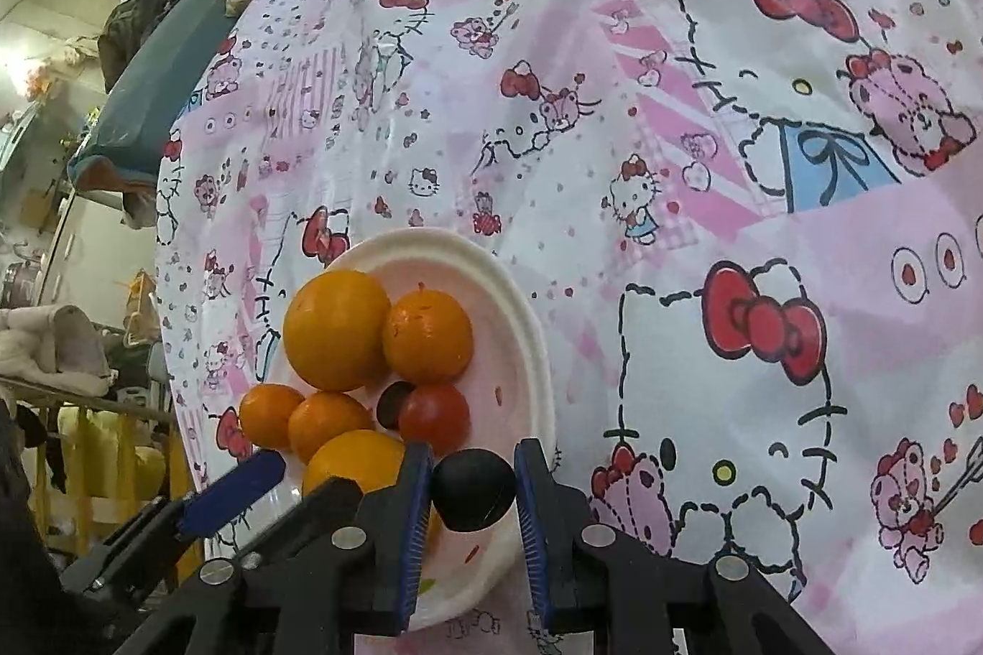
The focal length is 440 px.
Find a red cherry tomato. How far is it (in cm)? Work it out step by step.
Location: (437, 416)
Edges: (405, 400), (468, 434)
Span in pixels = √((468 - 405)² + (434 - 400)²) = 72 px
Physical span ≈ 3.1 cm
Distance = focal length · physical span / span in pixels = 440 · 3.1 / 72 = 18.9 cm
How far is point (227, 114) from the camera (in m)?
0.367
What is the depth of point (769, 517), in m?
0.106
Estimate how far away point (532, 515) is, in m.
0.087
